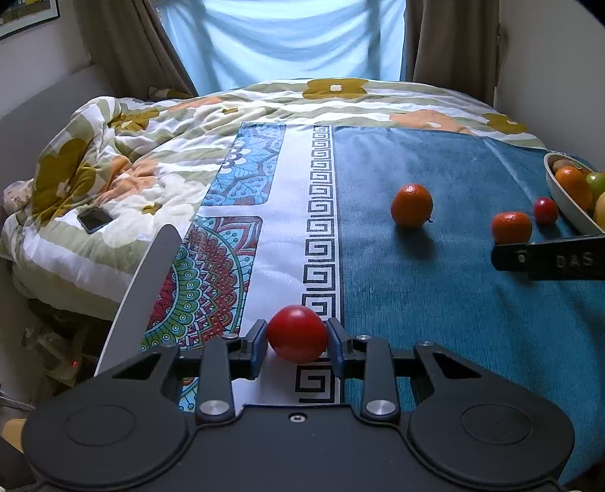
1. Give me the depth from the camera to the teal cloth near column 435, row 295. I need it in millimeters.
175 mm.
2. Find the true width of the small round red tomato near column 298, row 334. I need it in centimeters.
2.9 cm.
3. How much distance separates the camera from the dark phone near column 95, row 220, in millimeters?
589 mm.
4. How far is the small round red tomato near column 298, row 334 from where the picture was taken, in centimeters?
13.4 cm.
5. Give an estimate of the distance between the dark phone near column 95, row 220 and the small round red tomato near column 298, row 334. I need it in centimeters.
71.0 cm.
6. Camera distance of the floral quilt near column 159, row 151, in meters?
0.798 m.
